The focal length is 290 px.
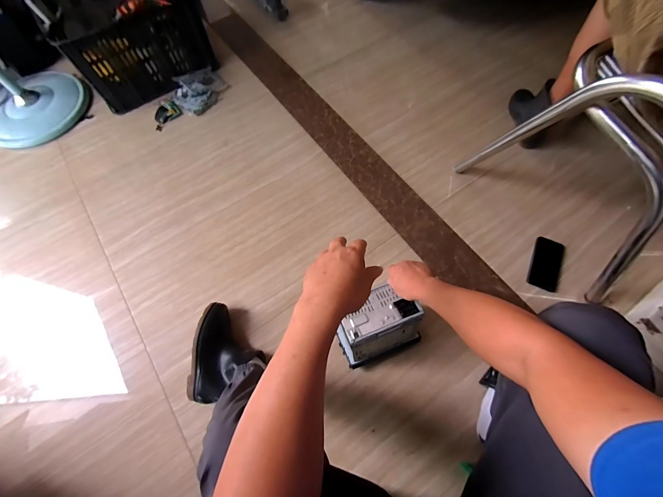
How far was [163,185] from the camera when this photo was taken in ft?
3.58

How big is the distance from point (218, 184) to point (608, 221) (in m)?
1.37

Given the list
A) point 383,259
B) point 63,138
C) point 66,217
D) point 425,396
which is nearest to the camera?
point 425,396

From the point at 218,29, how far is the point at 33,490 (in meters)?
1.84

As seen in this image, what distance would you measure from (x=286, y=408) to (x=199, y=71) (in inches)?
59.06

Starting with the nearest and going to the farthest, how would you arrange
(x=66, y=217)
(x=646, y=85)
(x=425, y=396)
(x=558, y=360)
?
(x=558, y=360) < (x=646, y=85) < (x=425, y=396) < (x=66, y=217)

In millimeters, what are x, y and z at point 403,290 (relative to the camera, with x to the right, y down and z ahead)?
(152, 88, 617)

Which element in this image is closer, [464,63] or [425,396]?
[425,396]

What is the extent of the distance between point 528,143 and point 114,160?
62.85 inches

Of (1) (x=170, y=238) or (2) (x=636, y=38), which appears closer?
(2) (x=636, y=38)

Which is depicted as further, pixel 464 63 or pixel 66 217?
pixel 464 63

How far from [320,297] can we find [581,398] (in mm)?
263

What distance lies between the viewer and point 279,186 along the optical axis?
41.54 inches

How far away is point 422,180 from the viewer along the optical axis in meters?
1.03

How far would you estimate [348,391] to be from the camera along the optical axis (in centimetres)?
77.3

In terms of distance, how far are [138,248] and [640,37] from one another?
135.2 centimetres

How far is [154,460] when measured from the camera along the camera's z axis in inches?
27.68

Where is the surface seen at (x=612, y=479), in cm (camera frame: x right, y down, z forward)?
(20.3, 16.7, 21.1)

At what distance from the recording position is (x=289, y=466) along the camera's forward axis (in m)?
0.26

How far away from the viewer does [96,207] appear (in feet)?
3.48

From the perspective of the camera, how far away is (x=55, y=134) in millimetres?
1263

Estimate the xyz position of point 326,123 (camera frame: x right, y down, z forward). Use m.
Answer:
(-0.022, -0.501, 1.169)

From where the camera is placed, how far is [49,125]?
1.26m
